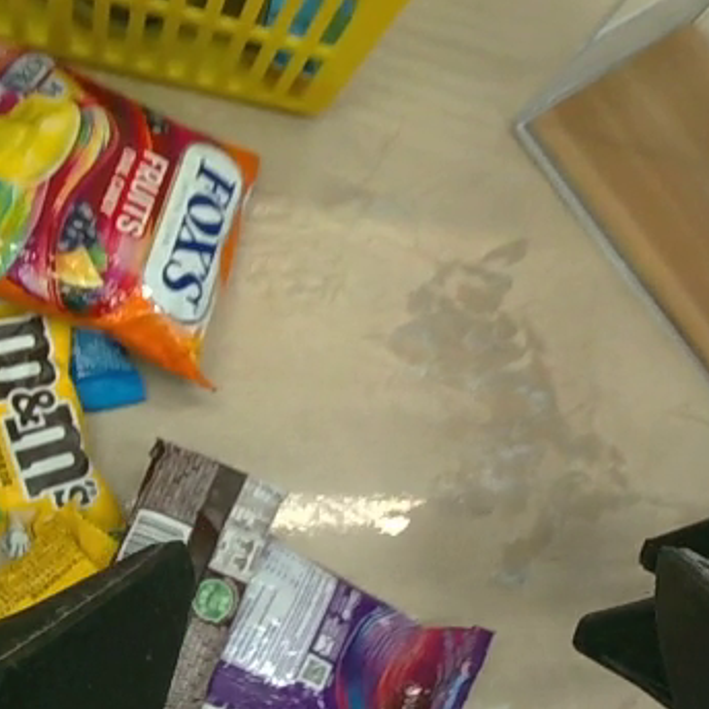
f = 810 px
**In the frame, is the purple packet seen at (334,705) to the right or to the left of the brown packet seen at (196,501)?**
Right

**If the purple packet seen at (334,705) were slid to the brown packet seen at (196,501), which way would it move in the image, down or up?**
Up

